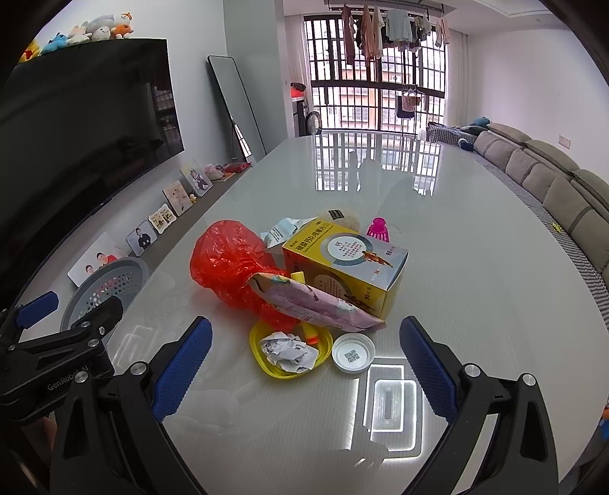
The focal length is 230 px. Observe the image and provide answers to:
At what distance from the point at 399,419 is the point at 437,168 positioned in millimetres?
717

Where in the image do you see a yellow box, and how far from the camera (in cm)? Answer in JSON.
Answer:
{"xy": [343, 274], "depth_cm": 21.2}

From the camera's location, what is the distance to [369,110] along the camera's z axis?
319.9cm

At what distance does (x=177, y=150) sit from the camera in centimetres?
117.1

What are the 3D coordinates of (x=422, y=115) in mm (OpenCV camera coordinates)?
(1936, -2396, 2979)

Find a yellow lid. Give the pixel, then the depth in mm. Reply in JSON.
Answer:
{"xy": [271, 368], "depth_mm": 196}

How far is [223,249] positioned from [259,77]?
89.27 inches

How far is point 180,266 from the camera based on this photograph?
0.335 metres

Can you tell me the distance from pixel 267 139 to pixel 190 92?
3.231 ft

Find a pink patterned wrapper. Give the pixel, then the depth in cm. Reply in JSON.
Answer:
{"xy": [320, 305], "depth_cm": 19.5}

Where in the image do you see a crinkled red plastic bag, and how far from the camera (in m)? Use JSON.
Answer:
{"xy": [232, 267], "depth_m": 0.228}

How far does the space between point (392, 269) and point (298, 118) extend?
10.313ft

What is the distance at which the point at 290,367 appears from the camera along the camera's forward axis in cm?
19.0

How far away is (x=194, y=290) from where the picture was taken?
0.294 metres

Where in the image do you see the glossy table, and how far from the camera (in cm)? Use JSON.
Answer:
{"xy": [476, 274], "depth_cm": 27.7}

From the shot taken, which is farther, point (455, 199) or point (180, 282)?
point (455, 199)

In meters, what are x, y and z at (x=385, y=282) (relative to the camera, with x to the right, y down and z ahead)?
(0.070, 0.020, 0.198)

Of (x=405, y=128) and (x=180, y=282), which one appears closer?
(x=180, y=282)

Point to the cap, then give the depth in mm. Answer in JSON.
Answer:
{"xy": [353, 354], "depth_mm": 213}

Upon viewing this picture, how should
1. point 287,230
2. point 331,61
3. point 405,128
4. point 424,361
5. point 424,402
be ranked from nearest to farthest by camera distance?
1. point 424,361
2. point 424,402
3. point 287,230
4. point 331,61
5. point 405,128

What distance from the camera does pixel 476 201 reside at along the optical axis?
449 millimetres

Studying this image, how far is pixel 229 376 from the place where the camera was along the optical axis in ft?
0.663

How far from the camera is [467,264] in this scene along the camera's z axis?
29.4cm
